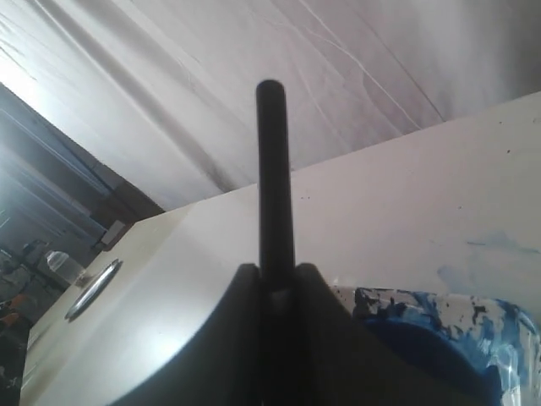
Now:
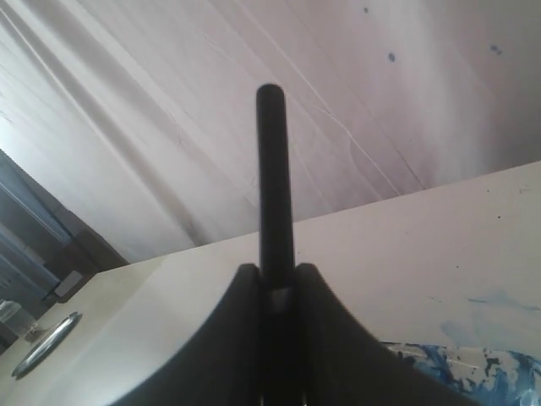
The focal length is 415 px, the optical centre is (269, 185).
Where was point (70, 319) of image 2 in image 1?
[112, 266]
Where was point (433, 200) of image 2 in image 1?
[444, 135]
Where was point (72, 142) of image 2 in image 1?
[94, 96]
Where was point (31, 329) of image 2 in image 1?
[80, 276]
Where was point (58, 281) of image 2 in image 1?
[105, 230]
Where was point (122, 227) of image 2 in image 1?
[153, 177]
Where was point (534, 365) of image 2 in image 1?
[520, 315]
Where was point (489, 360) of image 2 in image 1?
[476, 308]
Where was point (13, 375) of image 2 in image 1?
[66, 317]
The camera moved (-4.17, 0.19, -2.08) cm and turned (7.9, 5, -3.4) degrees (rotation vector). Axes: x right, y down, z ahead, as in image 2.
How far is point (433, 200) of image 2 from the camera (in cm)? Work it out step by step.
Match in image 1: (444, 135)
Lens distortion: small
Corrected for the turn = (444, 135) rotated by (-7.9, -5, 3.4) degrees = (403, 202)
Disparity in x = 403 - 433 = -30 px
Pixels from centre = 403 - 269 = 134 px
Depth = (focal length * move right - pixels from centre * move ahead) / disparity = (415 * (-4.17) - 134 * (-2.08)) / (-30) = (-1730.55 - (-278.72)) / (-30) = -1451.83 / (-30) = 48.4 cm
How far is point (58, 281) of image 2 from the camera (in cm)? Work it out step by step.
Match in image 1: (105, 230)
Lens distortion: small
Corrected for the turn = (105, 230) rotated by (-7.9, -5, 3.4) degrees = (53, 281)
Disparity in x = 53 - 58 = -5 px, too small to triangulate
Depth by eye ≈ 338.2 cm
